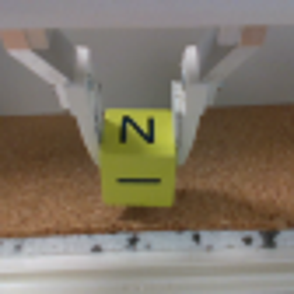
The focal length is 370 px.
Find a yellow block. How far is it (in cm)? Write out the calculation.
Location: (138, 148)
Opposite edges: (103, 157), (173, 157)
Size in the image = 173 − 103 = 70 px
True size ≈ 3.2 cm
Depth = focal length × true size / size in the image = 370 × 3.2 / 70 = 16.9 cm
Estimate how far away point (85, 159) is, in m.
0.278
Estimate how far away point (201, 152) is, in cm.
28.7
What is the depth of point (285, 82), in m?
0.461
